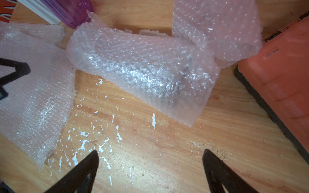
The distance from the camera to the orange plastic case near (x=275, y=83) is 15.3 cm.
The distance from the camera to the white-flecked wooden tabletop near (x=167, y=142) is 22.5 cm.
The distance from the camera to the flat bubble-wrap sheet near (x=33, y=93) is 35.4 cm.
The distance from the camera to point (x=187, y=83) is 13.6 cm.
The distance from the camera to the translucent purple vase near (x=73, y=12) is 32.1 cm.
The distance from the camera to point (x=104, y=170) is 24.9 cm.
